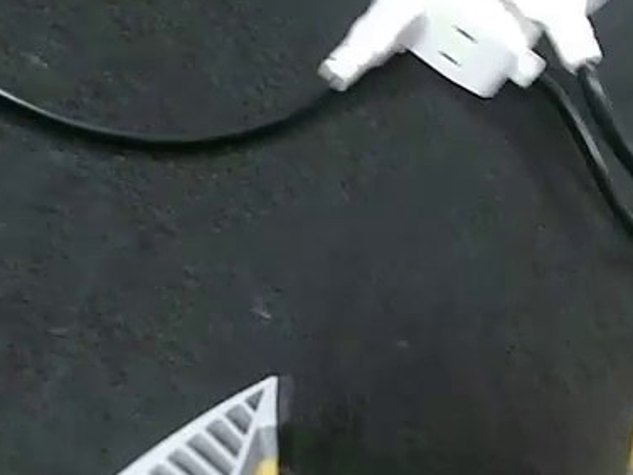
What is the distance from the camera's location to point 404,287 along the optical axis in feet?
0.735

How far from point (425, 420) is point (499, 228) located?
0.079m

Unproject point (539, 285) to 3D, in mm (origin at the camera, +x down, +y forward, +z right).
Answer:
(16, 245, 72)

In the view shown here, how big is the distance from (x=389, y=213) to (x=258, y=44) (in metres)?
0.072

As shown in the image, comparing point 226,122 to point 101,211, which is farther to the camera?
point 226,122

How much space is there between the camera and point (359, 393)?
7.84 inches

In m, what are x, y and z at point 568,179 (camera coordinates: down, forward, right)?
(-0.021, 0.278, 0.091)

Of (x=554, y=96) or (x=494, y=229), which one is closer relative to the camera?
(x=494, y=229)

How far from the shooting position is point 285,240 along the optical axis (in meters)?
0.217

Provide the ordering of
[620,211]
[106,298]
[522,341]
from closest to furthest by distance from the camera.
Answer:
[106,298] → [522,341] → [620,211]

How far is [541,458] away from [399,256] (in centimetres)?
7.0

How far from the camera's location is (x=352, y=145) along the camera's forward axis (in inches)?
9.71

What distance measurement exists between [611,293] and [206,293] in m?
0.141

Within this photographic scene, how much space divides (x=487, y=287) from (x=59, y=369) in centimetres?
12.9

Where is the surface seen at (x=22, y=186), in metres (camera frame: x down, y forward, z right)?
(-0.013, 0.195, -0.074)

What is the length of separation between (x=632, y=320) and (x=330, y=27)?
14.4 centimetres

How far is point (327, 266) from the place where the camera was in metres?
0.217

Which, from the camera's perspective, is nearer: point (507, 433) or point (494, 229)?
point (507, 433)

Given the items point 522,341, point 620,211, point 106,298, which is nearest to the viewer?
point 106,298

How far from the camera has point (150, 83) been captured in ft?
0.750

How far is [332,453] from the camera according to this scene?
0.187 metres

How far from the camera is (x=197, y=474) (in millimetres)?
106

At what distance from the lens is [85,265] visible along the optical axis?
0.621 ft
